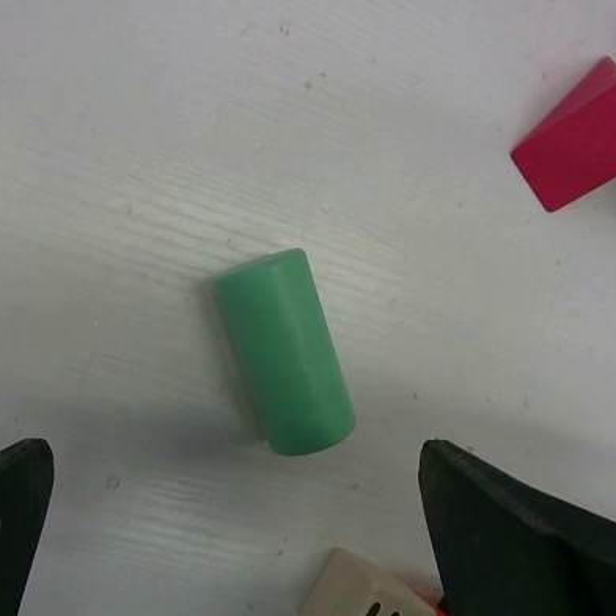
- In the camera's image, would moving the tan cube at (363, 613) straight to the right head it toward the green cylinder at (269, 299)? Answer in JSON.
- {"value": "no"}
- Rotate this picture by 180°. Which side is the green cylinder at (269, 299) on relative to the tan cube at (363, 613), left or right? Answer in JSON.
- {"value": "right"}
